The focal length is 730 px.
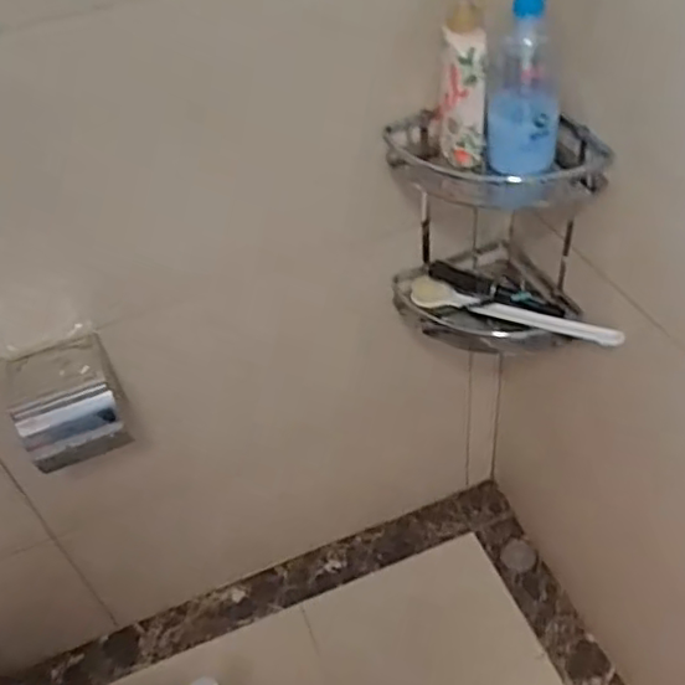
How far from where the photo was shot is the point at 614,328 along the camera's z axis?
100.9 cm

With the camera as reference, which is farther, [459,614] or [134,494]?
[459,614]

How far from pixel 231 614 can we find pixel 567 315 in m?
0.839

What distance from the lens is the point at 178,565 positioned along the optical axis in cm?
139.1

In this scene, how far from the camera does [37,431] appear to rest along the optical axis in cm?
89.2

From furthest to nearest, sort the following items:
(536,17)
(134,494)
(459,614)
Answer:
(459,614) > (134,494) > (536,17)

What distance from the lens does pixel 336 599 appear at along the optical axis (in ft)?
4.725

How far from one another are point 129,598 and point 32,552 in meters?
0.251

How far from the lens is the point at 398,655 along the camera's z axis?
1412 millimetres

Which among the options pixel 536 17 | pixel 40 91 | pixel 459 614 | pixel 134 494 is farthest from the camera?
pixel 459 614

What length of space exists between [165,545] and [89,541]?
0.522ft

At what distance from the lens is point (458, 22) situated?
0.841m

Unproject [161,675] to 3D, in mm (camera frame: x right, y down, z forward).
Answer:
(-329, 607, 1328)

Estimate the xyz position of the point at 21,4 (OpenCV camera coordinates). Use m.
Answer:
(-0.429, -0.452, 0.975)

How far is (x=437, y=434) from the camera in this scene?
4.887ft

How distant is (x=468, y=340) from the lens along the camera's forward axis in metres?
1.123

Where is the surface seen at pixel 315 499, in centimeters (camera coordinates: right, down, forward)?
(-5.5, 32.1, 149.2)

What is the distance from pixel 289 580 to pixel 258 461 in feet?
0.812

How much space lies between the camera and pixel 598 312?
102.8 centimetres

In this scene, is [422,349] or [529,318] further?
[422,349]

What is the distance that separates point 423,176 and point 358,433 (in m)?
0.616

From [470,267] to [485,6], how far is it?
40.5 cm

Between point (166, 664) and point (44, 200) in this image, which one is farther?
point (166, 664)
